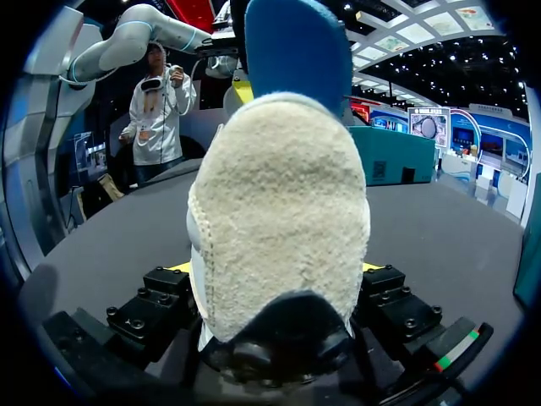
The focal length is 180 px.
Would you say the surface at <185, 175> sits under 24 cm away from the camera? True or false?
=> False
Measure the straight-line distance from the surface at <185, 175> to the surface at <423, 207>. Roughly is fine.
=> Straight line: 64 cm.
Looking at this photo, what's the depth of the surface at <423, 207>? Roughly is fine.
=> 25 cm, roughly.
Which is at a greater distance from the camera, the surface at <164, 194> or the surface at <368, 295>?
=> The surface at <164, 194> is further away.
300 cm — is the surface at <387, 91> closer than that to the camera? True or false?
=> False
